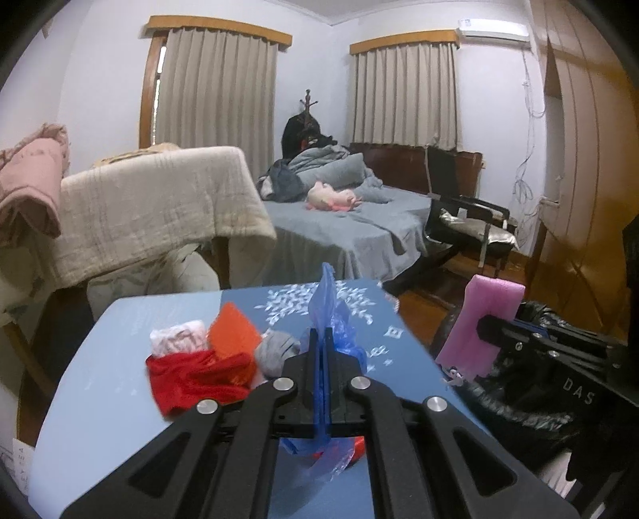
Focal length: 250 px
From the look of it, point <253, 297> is 44 cm from the camera.
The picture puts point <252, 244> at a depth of 72 cm.
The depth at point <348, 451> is 11 cm.
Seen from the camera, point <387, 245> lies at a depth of 112 cm.
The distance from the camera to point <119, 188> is 43 cm.
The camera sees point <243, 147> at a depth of 245 cm.
